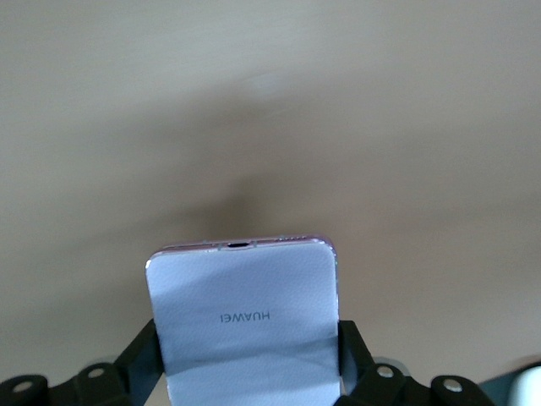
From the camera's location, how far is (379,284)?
0.33 meters

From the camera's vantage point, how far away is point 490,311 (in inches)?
14.06

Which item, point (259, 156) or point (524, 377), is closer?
point (259, 156)

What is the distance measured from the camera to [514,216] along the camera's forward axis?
0.32 meters

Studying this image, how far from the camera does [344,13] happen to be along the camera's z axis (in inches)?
9.18

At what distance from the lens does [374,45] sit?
0.24m

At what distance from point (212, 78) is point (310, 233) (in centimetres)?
15.1

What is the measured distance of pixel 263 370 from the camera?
0.14m

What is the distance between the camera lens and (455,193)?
298 mm

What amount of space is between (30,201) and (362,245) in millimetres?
281

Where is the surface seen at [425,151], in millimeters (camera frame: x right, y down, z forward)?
(131, -47, 280)

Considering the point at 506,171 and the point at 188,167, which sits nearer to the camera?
the point at 188,167

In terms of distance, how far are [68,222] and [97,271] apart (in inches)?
1.90

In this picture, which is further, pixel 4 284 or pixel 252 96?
pixel 4 284

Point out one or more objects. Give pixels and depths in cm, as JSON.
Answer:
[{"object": "lilac phone", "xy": [241, 292], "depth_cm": 12.7}]

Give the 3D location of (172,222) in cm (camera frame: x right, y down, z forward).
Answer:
(-8.4, 1.3, 27.4)

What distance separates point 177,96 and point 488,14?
0.793 ft

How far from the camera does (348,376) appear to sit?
126mm
